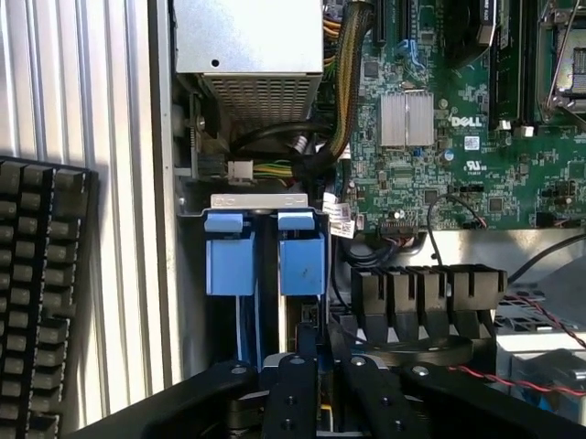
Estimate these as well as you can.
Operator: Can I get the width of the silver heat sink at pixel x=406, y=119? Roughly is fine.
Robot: Roughly 2 inches
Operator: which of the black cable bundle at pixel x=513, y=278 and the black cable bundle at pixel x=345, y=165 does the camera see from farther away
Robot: The black cable bundle at pixel x=513, y=278
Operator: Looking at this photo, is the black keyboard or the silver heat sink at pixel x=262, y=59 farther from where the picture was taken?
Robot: The black keyboard
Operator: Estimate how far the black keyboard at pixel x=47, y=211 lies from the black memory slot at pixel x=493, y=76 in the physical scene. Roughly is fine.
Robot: Roughly 15 inches
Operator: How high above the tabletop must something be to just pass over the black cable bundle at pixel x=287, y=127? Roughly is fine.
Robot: Roughly 4 inches
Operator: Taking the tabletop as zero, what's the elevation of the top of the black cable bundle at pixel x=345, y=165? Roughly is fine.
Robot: Roughly 3 inches
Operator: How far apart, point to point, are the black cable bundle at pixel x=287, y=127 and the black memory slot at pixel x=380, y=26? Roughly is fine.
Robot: Roughly 6 inches
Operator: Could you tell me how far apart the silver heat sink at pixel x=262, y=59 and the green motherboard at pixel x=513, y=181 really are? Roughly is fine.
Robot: Roughly 10 inches
